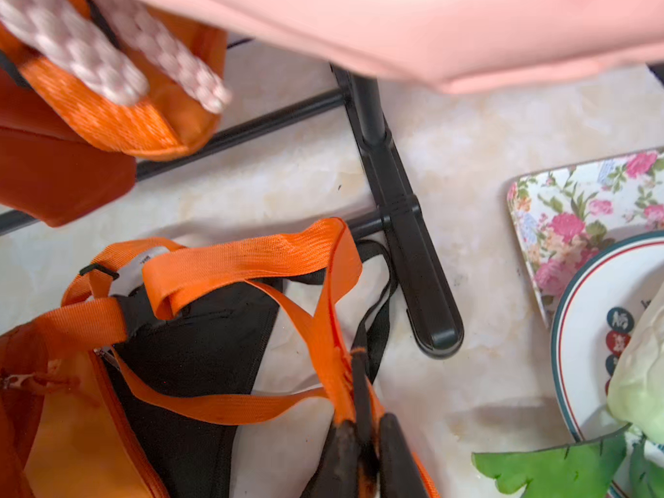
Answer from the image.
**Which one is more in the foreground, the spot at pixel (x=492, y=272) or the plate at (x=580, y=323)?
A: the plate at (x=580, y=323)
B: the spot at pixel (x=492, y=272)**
A

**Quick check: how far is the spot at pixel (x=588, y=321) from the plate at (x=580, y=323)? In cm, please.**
0.8 cm.

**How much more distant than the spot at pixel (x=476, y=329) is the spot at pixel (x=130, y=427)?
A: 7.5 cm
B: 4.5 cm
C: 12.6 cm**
B

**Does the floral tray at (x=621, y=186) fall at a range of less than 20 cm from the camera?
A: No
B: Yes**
A

